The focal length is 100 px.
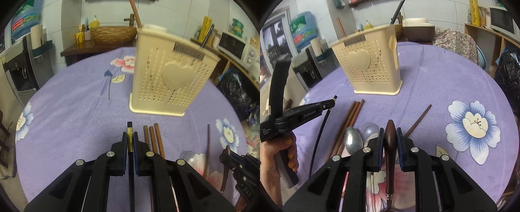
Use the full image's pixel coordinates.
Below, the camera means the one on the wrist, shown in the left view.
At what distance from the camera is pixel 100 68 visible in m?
0.314

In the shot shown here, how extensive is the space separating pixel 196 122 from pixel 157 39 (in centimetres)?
20.7

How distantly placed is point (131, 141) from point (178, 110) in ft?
0.465

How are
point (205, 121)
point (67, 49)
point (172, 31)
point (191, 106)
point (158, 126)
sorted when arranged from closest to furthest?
point (158, 126)
point (205, 121)
point (191, 106)
point (67, 49)
point (172, 31)

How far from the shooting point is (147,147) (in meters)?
0.092

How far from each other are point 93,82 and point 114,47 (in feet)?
1.506

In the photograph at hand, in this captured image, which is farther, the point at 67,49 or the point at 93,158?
the point at 67,49

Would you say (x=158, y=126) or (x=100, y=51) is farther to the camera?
(x=100, y=51)

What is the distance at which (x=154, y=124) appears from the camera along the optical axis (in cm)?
19.0

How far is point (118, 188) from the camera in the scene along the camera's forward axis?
0.111 meters

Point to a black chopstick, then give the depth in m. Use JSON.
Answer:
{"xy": [129, 126], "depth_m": 0.132}

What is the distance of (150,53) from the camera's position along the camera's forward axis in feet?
0.372

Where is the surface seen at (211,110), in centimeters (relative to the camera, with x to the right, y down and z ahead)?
(26.5, 0.2, 24.5)

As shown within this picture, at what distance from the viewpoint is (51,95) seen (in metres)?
0.212

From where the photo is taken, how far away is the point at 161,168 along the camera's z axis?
0.060m

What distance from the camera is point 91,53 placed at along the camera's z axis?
600 millimetres

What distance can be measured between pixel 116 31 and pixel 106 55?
0.289m

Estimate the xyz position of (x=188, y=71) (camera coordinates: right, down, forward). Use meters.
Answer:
(0.090, -0.058, 0.126)
